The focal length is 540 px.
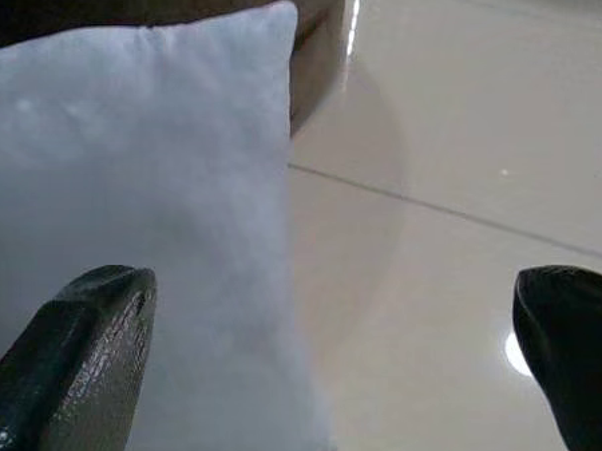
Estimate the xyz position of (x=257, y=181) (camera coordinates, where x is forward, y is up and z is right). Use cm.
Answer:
(34.4, 2.8, -2.8)

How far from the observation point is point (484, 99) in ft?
2.785

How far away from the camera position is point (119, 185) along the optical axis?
0.308 m

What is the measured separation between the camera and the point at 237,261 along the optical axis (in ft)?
1.112

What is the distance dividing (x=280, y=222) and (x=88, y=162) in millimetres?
127

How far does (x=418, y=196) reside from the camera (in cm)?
72.7

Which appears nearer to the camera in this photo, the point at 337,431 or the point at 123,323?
the point at 123,323

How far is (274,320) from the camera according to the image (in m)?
0.368

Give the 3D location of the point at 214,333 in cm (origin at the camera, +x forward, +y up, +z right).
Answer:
(34.1, -6.8, -5.5)

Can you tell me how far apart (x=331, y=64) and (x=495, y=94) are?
0.866ft

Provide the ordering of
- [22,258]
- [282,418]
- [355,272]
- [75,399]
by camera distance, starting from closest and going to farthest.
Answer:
[75,399] → [22,258] → [282,418] → [355,272]

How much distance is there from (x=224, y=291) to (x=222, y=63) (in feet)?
0.459

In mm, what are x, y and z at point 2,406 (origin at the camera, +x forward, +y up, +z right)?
(59, -20, -33)

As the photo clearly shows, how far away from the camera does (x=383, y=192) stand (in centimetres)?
72.5

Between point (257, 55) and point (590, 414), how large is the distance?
1.001 ft

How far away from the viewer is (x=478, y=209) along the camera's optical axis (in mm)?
720

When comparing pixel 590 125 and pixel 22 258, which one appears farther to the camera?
pixel 590 125

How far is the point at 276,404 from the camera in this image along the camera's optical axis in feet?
1.279

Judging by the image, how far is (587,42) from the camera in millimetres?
957

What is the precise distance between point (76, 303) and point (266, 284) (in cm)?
28.4

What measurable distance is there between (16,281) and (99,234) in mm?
54

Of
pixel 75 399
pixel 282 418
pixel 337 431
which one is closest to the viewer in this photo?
pixel 75 399

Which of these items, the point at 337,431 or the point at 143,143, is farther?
the point at 337,431
